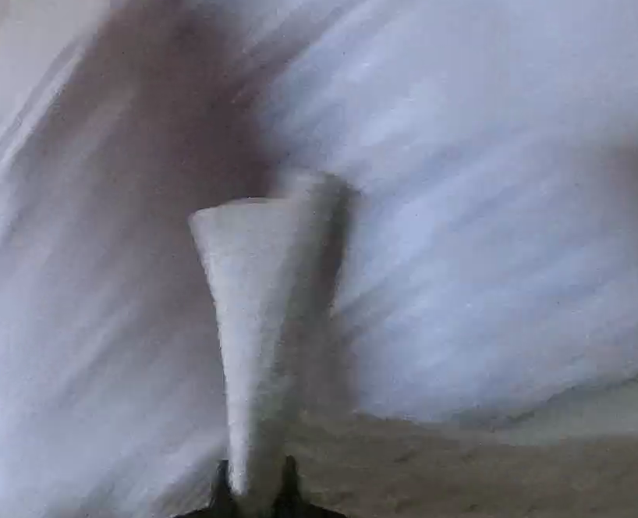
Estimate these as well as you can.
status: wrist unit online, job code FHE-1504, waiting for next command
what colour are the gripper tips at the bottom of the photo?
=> they're black.
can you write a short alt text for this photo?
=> a gripper holds a pale, cone-shaped piece of material in front of a motion-blurred background.
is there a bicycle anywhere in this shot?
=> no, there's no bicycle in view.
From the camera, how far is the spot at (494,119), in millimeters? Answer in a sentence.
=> The distance between the lens and the spot at (494,119) is 224 mm.
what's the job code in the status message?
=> the job code is FHE-1504.
